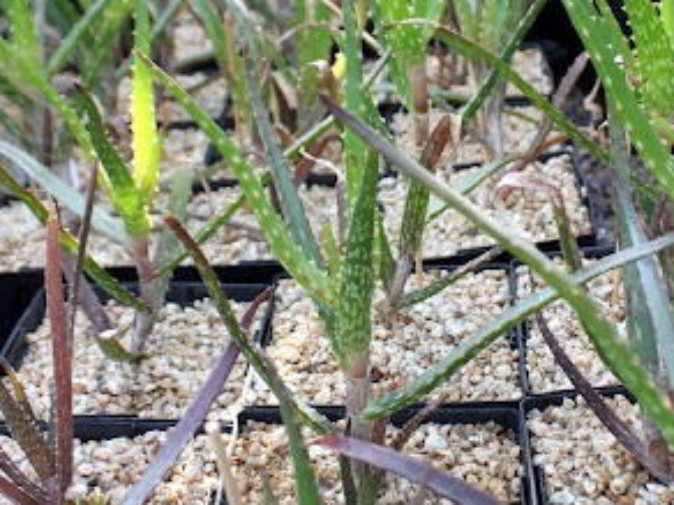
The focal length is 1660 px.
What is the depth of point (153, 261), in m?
0.56
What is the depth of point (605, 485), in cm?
46.6
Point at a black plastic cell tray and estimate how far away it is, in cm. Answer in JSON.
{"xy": [174, 296], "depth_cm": 60.2}
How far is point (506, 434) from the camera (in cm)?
50.2
